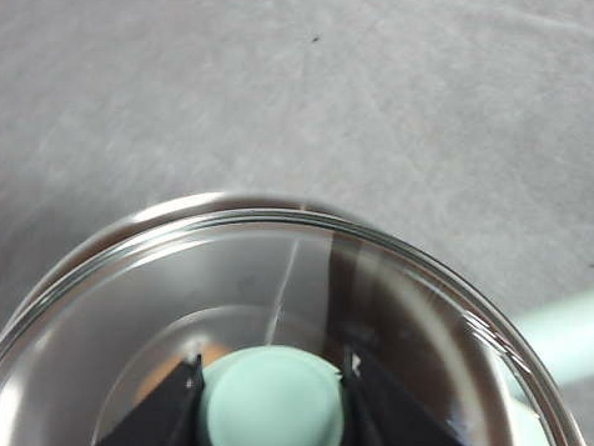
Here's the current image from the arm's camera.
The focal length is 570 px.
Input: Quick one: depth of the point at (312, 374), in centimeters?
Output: about 11.0 centimeters
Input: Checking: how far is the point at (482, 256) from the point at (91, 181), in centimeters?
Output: about 25.2 centimeters
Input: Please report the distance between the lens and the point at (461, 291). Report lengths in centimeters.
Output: about 17.1 centimeters
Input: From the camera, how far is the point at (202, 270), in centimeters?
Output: about 17.8 centimeters
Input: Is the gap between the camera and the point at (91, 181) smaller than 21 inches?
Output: yes
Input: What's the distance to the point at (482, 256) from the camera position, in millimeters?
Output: about 367 millimeters
